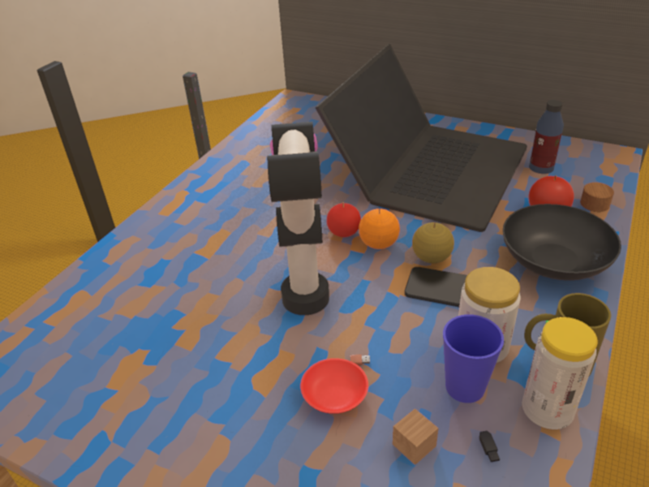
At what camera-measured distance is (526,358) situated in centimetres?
89.5

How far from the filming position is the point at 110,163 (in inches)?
126.16

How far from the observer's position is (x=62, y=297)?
1046 mm

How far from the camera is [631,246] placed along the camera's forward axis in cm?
248.0

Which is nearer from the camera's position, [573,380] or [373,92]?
[573,380]

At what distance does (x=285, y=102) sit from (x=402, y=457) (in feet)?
3.557

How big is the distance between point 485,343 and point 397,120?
2.178ft

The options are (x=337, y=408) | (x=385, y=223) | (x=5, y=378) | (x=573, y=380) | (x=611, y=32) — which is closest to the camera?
(x=573, y=380)

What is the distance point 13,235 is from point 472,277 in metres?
2.485

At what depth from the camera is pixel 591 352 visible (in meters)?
0.711

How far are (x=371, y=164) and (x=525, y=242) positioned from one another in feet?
1.132

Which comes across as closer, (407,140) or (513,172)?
(513,172)

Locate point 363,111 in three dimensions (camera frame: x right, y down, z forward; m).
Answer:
(0.082, -0.275, 1.255)

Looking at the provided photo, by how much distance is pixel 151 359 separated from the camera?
927 millimetres

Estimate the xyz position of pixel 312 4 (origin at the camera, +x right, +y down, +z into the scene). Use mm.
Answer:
(-30, -606, 1527)

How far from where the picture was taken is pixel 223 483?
0.760 meters

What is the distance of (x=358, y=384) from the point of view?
0.860 meters
